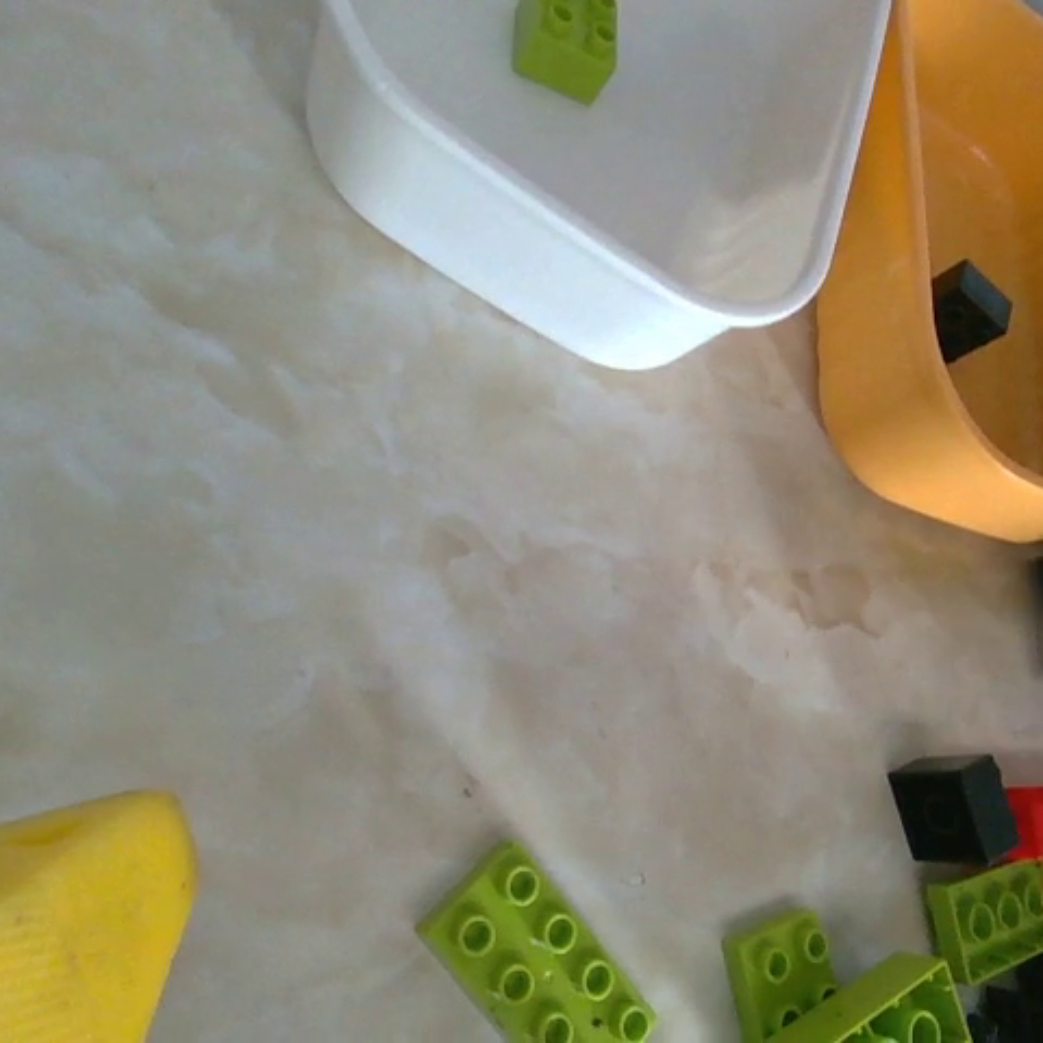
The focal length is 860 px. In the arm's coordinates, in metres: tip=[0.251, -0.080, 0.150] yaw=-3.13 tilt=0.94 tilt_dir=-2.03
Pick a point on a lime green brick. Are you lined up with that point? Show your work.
Lime green brick: pixel (566, 38)
Where the gripper would land if it went straight down: (310, 836)
Gap right in the image ~ 0.044 m
Gap up in the image ~ 0.256 m
Image right, in the arm's axes = (cos(yaw), sin(yaw)) = (cos(-3.13), sin(-3.13)) = (-1.000, -0.012)
Image up, in the arm's axes = (-sin(yaw), cos(yaw)) = (0.012, -1.000)
Move = gap right * image right + gap up * image up = 0.044 * (-1.000, -0.012) + 0.256 * (0.012, -1.000) = (-0.041, -0.257) m
Target = tip + move = (0.251, -0.080) + (-0.041, -0.257) = (0.210, -0.337) m
Length of the move = sqrt((-0.041)**2 + (-0.257)**2) = 0.260 m
Lined up (within 0.02 m)? 0.260 >= 0.02, so no
